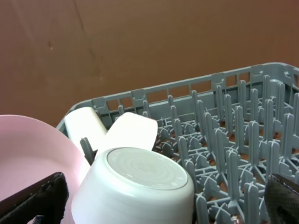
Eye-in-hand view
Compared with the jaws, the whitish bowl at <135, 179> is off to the left.
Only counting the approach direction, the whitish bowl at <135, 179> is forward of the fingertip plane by 0.06 m.
